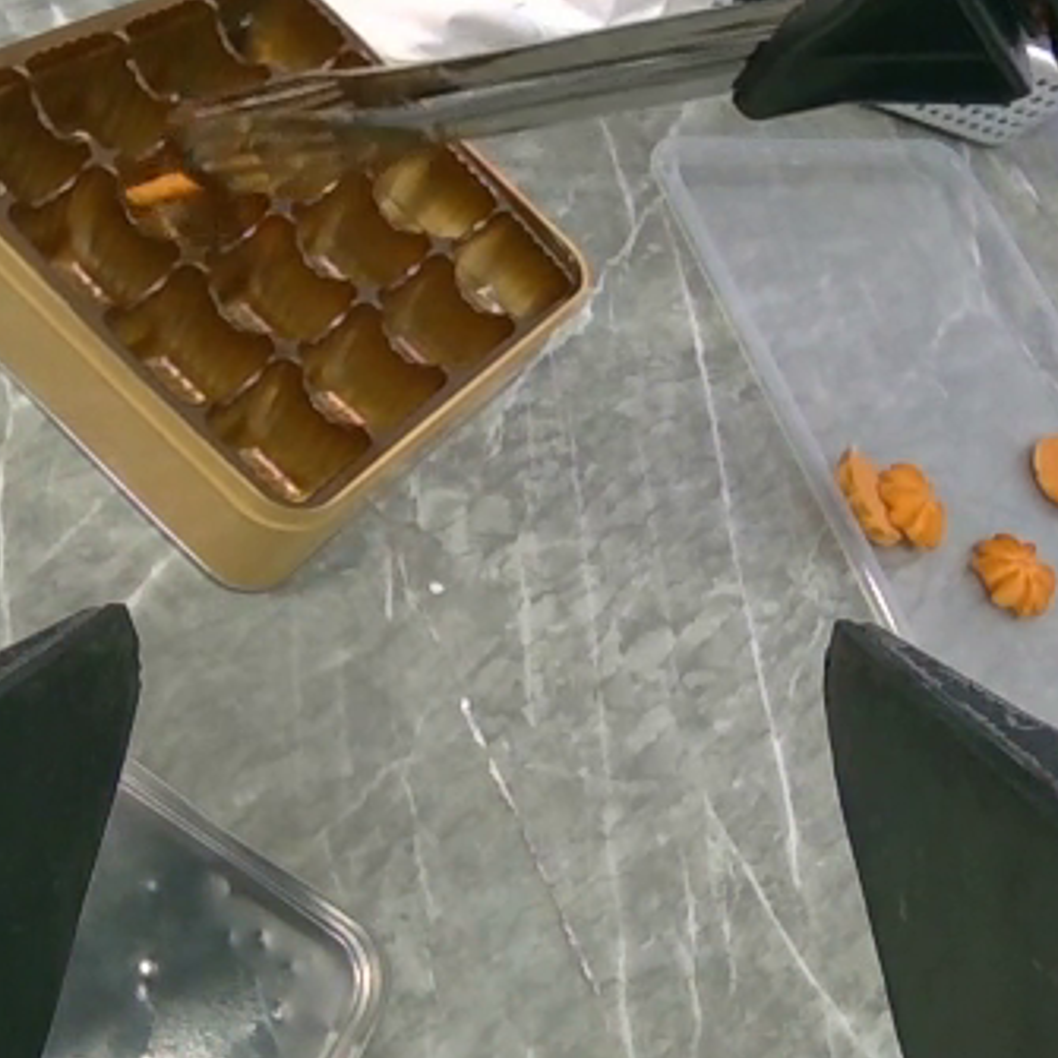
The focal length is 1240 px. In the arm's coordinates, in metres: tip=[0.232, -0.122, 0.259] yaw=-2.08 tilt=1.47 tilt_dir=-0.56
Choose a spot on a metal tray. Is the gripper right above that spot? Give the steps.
Metal tray: pixel (219, 996)
Going straight down, the gripper lands at: (105, 1003)
Gap right in the image ≈ 0.032 m
Gap up in the image ≈ 0.005 m
Image right, in the arm's axes = (cos(yaw), sin(yaw)) = (cos(-2.08), sin(-2.08)) = (-0.487, -0.873)
Image up, in the arm's axes = (-sin(yaw), cos(yaw)) = (0.873, -0.487)
Move = gap right · image right + gap up · image up = 0.032 · (-0.487, -0.873) + 0.005 · (0.873, -0.487) = (-0.011, -0.030) m
Target = tip + move = (0.232, -0.122) + (-0.011, -0.030) = (0.221, -0.152) m
Length of the move = √((-0.011)² + (-0.030)²) = 0.032 m
Lined up (within 0.02 m)? 0.032 ≥ 0.02, so no
